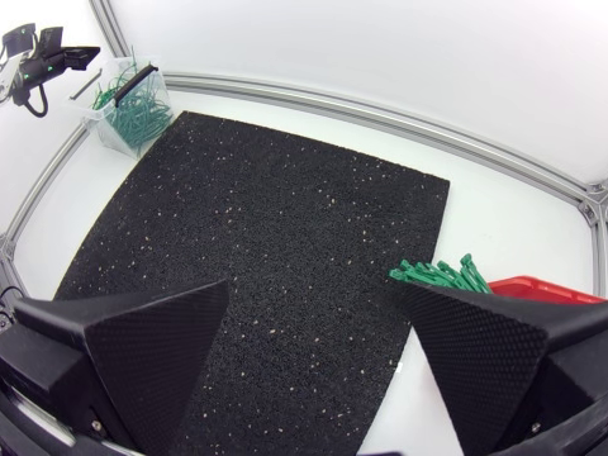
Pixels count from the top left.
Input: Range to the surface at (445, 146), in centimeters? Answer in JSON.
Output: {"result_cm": 48.2}
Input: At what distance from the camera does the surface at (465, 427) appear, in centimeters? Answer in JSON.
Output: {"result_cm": 5.8}
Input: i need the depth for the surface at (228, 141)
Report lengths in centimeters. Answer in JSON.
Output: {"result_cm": 53.5}
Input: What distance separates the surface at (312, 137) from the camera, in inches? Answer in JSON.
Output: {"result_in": 21.0}
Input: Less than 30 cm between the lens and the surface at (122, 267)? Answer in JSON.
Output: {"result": false}
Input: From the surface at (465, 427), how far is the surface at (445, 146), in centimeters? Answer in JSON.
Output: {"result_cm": 52.3}
